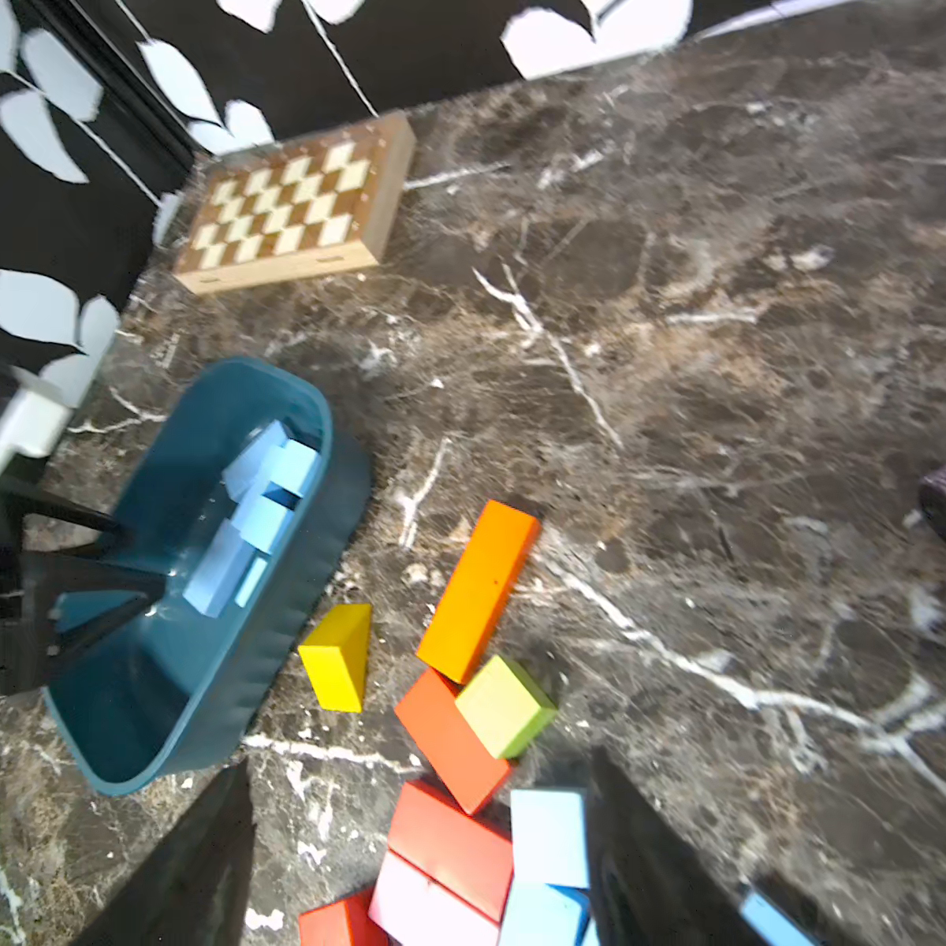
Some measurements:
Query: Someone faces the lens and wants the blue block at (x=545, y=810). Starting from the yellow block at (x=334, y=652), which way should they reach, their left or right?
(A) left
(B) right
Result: A
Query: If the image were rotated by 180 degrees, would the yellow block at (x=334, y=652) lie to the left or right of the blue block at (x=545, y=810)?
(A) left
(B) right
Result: B
